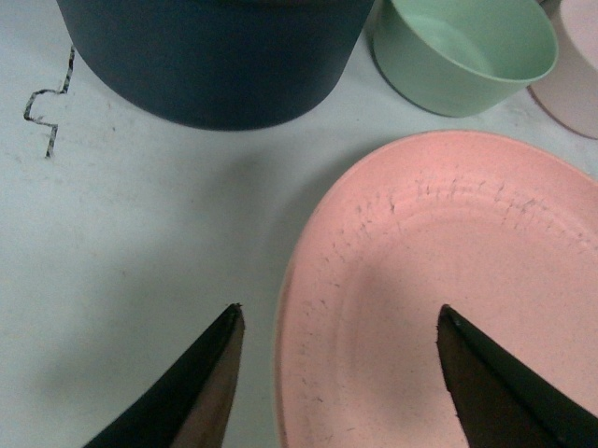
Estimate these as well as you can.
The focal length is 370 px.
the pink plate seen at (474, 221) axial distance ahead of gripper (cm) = 9.7
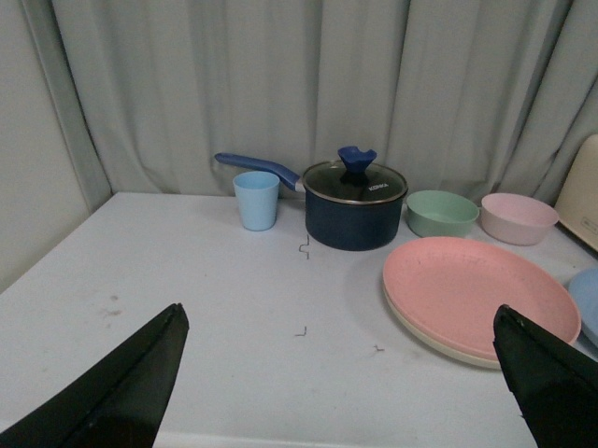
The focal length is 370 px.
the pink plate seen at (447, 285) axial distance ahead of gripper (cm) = 32.0
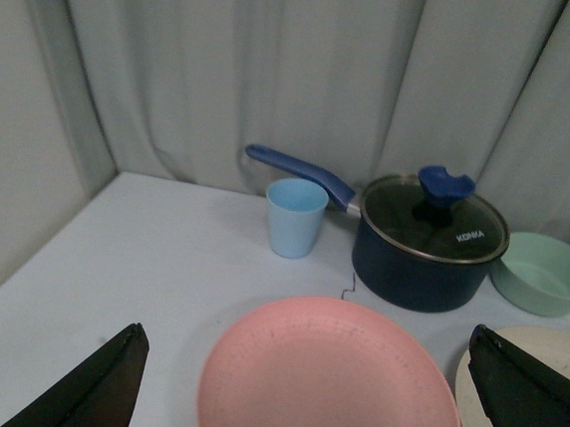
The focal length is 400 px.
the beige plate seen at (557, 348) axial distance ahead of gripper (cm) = 22.1
